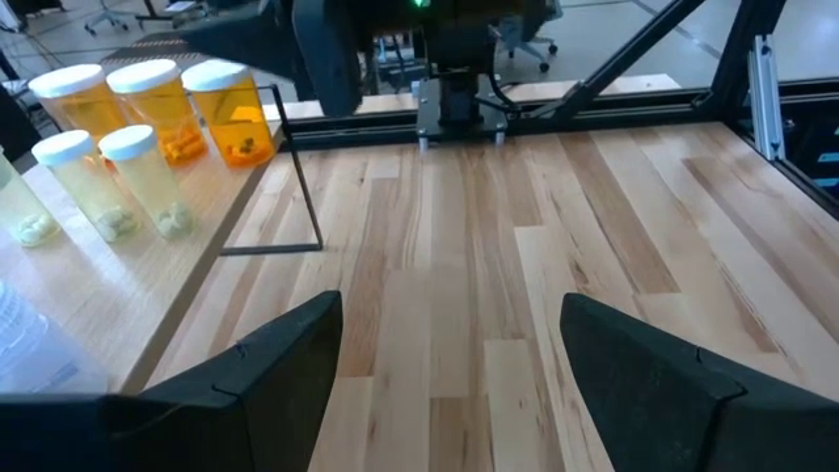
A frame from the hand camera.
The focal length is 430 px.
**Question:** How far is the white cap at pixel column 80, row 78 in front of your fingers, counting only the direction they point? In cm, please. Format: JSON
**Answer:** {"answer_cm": 21.4}

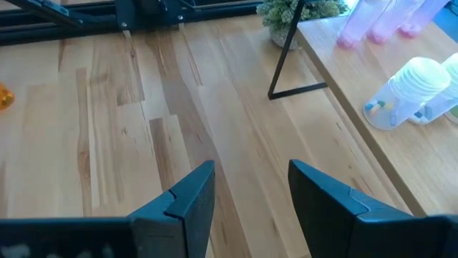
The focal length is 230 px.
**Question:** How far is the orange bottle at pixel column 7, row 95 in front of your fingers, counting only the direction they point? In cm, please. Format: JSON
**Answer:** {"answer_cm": 24.6}

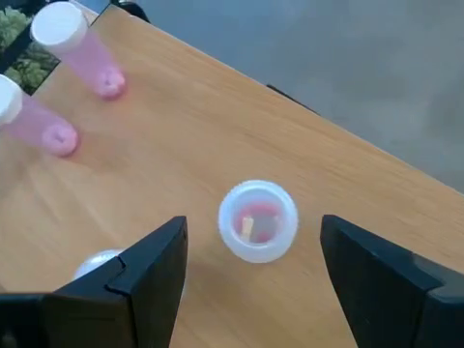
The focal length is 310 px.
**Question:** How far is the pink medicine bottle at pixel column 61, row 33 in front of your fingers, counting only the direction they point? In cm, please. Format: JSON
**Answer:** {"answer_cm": 7.6}

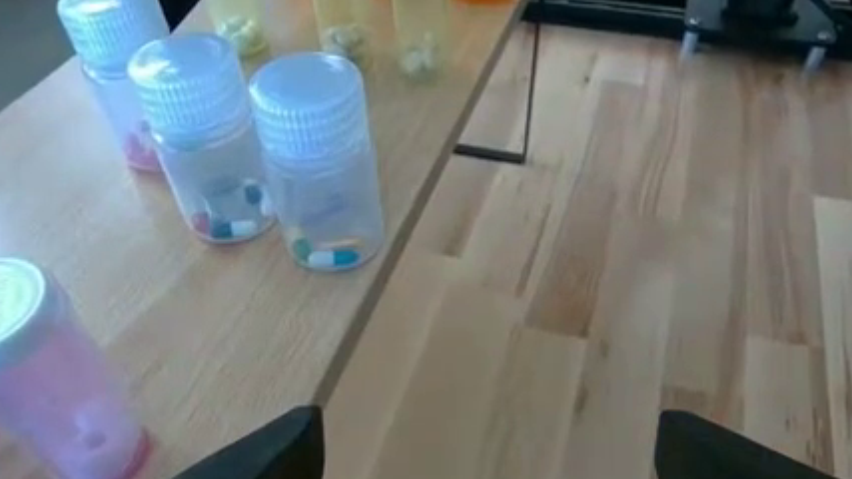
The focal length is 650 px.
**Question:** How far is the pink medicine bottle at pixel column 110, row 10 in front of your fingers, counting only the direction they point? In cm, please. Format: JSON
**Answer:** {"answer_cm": 14.3}

